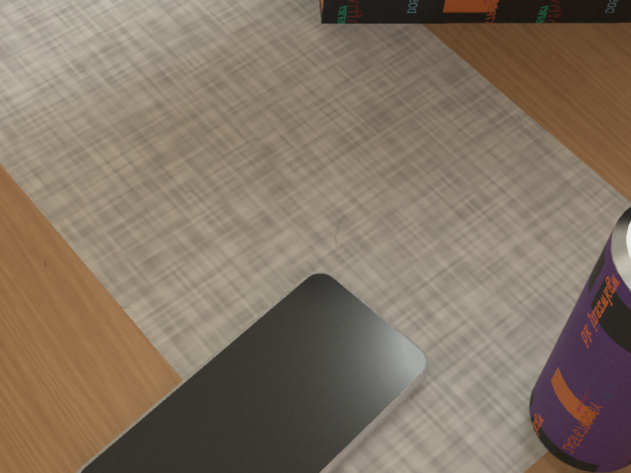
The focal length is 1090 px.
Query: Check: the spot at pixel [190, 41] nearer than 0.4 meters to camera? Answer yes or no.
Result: no
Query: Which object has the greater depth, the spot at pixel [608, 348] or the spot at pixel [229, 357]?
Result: the spot at pixel [229, 357]
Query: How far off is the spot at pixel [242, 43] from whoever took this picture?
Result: 0.588 meters
